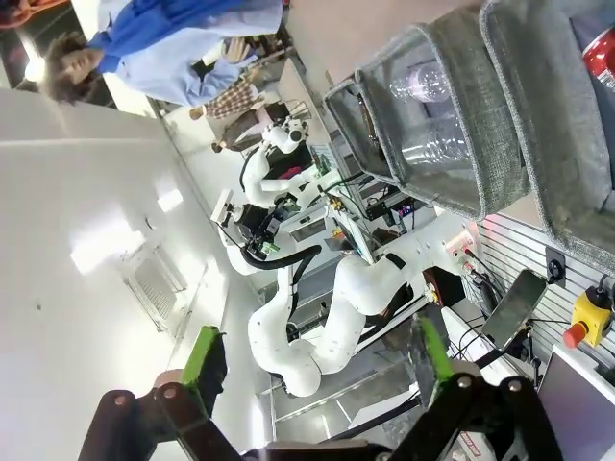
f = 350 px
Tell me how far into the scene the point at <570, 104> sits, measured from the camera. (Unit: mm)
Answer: Looks like 232 mm.
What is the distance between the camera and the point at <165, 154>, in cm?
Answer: The camera is 463.8 cm from the point at <165, 154>.
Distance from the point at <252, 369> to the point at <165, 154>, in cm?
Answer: Straight line: 318.9 cm.
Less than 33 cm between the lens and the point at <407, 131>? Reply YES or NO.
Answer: NO
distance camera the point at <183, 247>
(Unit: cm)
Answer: About 376.3 cm from the camera.
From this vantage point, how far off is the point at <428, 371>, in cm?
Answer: Estimated at 11.0 cm.
